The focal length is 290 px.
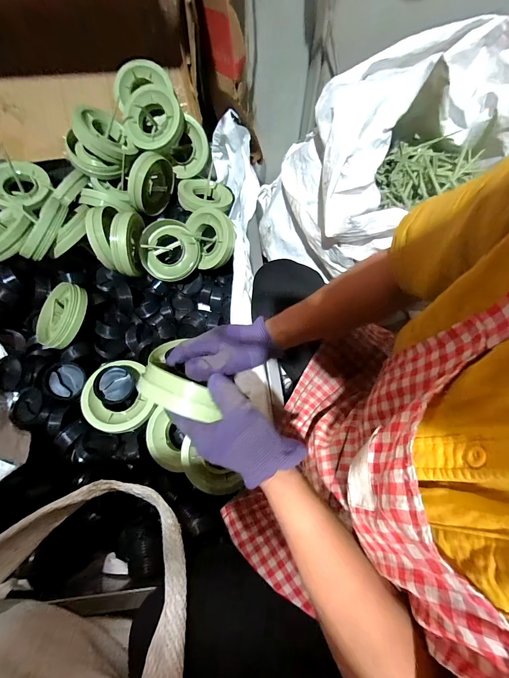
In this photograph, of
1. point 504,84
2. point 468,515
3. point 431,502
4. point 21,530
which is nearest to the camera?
point 468,515

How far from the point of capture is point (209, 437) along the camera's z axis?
0.29 meters

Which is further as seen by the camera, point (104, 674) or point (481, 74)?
point (481, 74)

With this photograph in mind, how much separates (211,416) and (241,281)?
0.36 m

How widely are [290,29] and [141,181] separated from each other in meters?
0.43

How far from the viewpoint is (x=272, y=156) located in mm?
807

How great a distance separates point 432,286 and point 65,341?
624mm

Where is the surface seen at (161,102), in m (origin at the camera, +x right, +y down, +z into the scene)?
(-0.205, -0.525, 0.645)

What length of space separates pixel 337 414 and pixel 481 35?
2.343 feet

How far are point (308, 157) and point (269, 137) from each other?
295 mm

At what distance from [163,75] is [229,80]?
0.717 ft

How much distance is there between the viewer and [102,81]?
2.228 ft

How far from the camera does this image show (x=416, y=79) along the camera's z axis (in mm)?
474

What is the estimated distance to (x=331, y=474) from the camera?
34.0cm

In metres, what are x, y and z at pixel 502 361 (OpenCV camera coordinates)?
(0.148, 0.014, 0.174)

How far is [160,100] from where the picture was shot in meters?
0.64

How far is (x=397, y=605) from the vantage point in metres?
0.22

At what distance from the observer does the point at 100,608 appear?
39.0 cm

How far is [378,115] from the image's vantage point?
1.473 feet

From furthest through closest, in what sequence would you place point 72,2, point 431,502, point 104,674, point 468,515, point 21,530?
point 72,2, point 21,530, point 104,674, point 431,502, point 468,515

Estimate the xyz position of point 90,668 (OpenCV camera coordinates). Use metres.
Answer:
(-0.173, 0.347, 0.307)

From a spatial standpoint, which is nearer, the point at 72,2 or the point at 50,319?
the point at 50,319

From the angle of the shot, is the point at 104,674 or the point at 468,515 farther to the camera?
the point at 104,674
